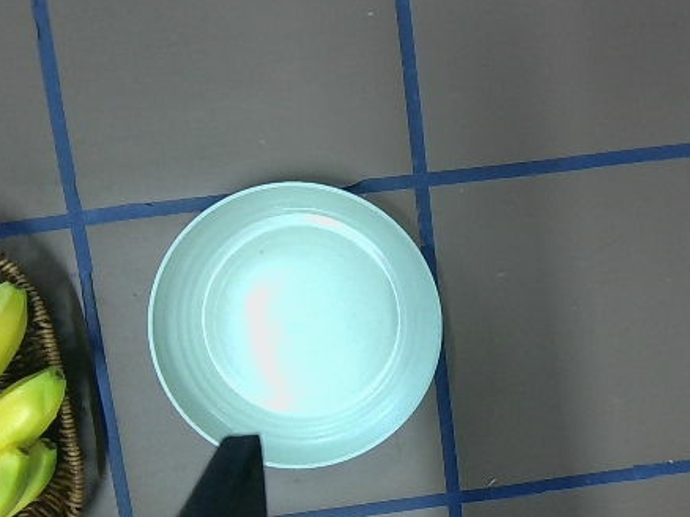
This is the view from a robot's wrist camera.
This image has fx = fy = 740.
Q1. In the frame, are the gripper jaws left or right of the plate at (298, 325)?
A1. right

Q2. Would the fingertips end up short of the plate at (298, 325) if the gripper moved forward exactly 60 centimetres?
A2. No

